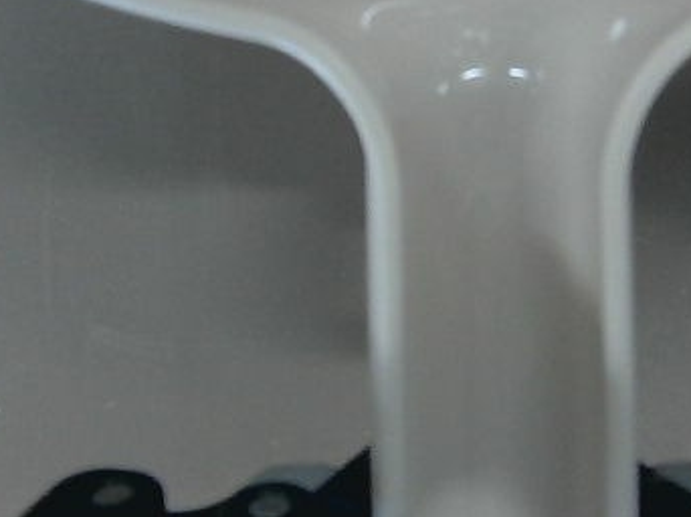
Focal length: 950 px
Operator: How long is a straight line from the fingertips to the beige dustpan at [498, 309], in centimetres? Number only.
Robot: 2.0
